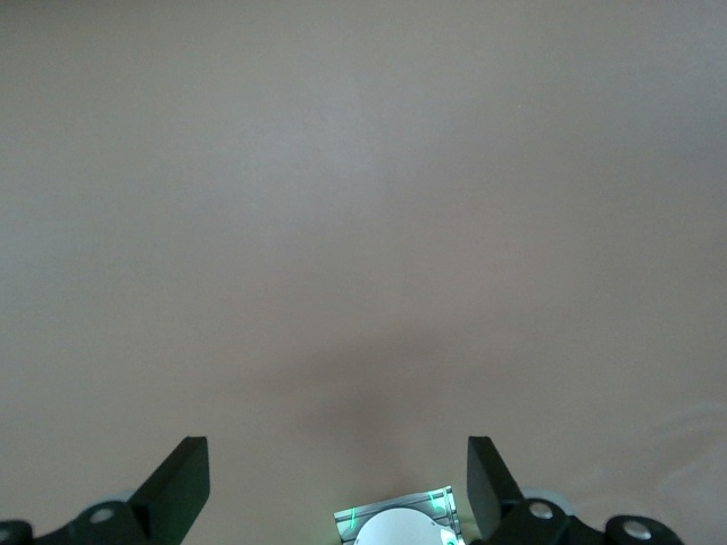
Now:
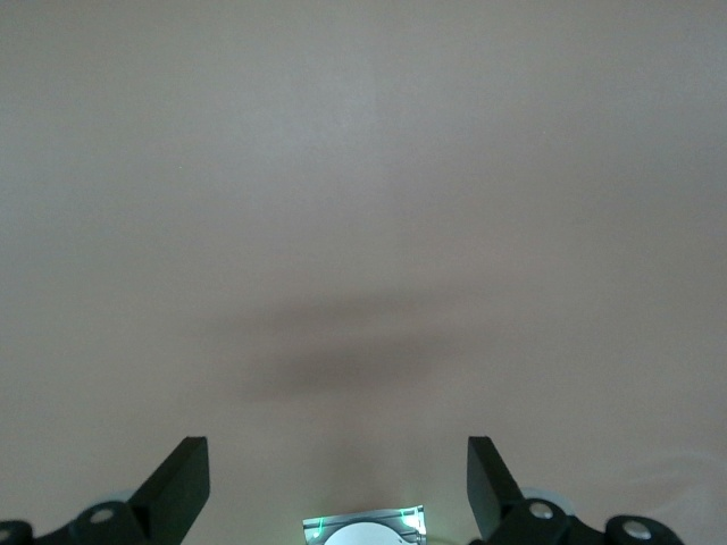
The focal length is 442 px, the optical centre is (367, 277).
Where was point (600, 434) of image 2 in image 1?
[618, 394]
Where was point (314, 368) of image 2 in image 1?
[329, 357]
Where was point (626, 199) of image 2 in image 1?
[606, 160]
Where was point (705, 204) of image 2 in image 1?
[684, 156]
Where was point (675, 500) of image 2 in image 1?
[704, 454]
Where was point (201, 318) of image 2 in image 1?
[217, 319]
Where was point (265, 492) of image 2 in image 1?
[294, 488]
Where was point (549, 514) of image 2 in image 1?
on the gripper
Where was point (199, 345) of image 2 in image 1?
[217, 346]
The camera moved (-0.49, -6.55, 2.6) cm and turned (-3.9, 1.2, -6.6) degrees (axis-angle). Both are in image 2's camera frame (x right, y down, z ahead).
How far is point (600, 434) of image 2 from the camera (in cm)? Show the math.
Match in image 1: (618, 394)
Lens distortion: small
Corrected for the turn = (618, 394) rotated by (3.9, -1.2, 6.6) degrees = (589, 388)
Parallax in y = 388 − 434 = -46 px
Pixels from centre = 388 − 277 = 111 px
Depth = (focal length × move down − pixels from centre × move ahead) ÷ parallax = (442 × (-6.55) − 111 × 2.6) ÷ (-46) = (-2895.1 − 288.6) ÷ (-46) = -3183.7 ÷ (-46) = 69.2 cm
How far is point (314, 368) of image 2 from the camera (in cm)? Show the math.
Match in image 1: (329, 357)
Lens distortion: small
Corrected for the turn = (329, 357) rotated by (3.9, -1.2, 6.6) degrees = (313, 321)
Parallax in y = 321 − 368 = -47 px
Pixels from centre = 321 − 277 = 44 px
Depth = (focal length × move down − pixels from centre × move ahead) ÷ parallax = (442 × (-6.55) − 44 × 2.6) ÷ (-47) = (-2895.1 − 114.4) ÷ (-47) = -3009.5 ÷ (-47) = 64.0 cm
